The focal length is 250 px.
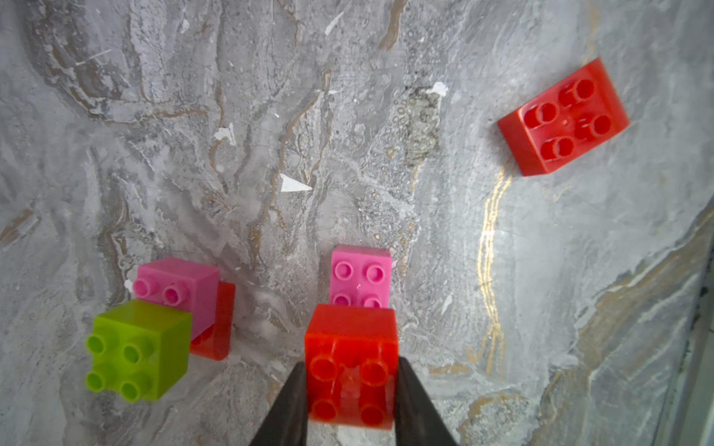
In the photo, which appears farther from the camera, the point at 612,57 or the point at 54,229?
the point at 54,229

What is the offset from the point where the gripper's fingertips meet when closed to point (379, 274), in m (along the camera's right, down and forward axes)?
(0.014, -0.029, 0.031)

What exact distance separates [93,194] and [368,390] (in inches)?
8.03

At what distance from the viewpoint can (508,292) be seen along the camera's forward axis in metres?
0.140

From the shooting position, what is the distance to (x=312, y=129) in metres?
0.141

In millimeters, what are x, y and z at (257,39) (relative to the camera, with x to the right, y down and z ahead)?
(-52, -98, 139)

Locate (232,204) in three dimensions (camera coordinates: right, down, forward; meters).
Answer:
(-0.072, -0.014, 0.152)

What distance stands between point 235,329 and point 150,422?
3.93 inches

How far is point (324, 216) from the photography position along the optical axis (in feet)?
0.481

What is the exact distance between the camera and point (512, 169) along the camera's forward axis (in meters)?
0.132

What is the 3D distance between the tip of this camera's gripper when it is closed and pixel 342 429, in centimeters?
9.8

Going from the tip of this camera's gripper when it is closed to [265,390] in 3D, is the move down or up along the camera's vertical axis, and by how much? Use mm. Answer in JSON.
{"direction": "down", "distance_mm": 50}

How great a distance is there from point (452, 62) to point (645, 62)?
0.090 meters

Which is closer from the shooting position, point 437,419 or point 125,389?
point 437,419

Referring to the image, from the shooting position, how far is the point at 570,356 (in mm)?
140

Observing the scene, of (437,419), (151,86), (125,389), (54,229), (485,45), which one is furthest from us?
(54,229)

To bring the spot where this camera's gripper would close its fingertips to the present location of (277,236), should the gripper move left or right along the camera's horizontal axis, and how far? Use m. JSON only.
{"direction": "left", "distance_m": 0.044}

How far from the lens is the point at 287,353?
16.0 centimetres

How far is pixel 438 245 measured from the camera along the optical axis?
0.141 metres

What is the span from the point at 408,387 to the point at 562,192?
0.411 ft

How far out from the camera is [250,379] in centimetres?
16.6

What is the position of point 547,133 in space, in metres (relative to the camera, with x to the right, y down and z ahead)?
(0.089, -0.040, 0.113)

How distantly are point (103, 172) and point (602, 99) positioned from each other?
0.273 m

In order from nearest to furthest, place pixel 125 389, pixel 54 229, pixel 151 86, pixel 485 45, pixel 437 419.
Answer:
1. pixel 437 419
2. pixel 125 389
3. pixel 485 45
4. pixel 151 86
5. pixel 54 229

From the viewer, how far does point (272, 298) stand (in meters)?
0.157

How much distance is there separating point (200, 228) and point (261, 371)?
3.72 inches

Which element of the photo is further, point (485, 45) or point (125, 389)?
point (485, 45)
